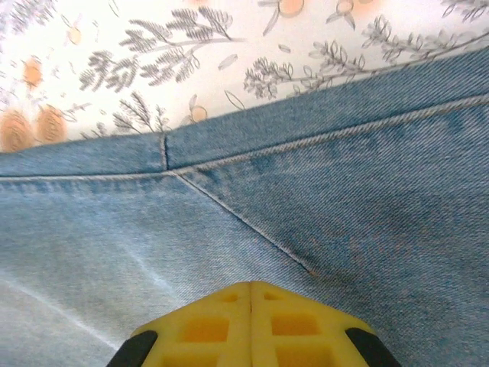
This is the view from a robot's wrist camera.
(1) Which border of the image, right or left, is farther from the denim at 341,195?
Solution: Left.
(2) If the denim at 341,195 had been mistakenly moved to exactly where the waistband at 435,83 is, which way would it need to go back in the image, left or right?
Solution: Left.
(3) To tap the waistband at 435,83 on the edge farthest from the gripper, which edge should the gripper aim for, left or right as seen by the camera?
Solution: Right.
